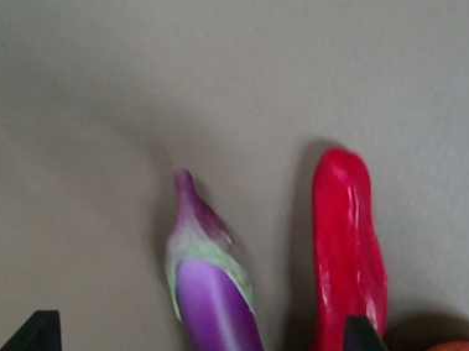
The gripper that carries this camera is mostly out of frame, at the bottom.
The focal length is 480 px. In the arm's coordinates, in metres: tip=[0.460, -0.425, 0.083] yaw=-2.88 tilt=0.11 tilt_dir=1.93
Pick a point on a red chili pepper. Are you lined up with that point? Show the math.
Red chili pepper: at (348, 261)
Where the gripper would land: (208, 278)
Error right in the picture: about 0.065 m
Error up in the picture: about 0.003 m
Picture right, in the arm's axes = (cos(yaw), sin(yaw)) = (cos(-2.88), sin(-2.88)) = (-0.966, -0.259)
Picture up, in the arm's axes = (-sin(yaw), cos(yaw)) = (0.259, -0.966)
Move = error right * picture right + error up * picture up = 0.065 * (-0.966, -0.259) + 0.003 * (0.259, -0.966) = (-0.062, -0.020) m
Target = tip + move = (0.460, -0.425) + (-0.062, -0.020) = (0.398, -0.445) m
Distance to move = sqrt((-0.062)^2 + (-0.020)^2) = 0.065 m
Lined up (within 0.02 m)? 0.065 >= 0.02, so no
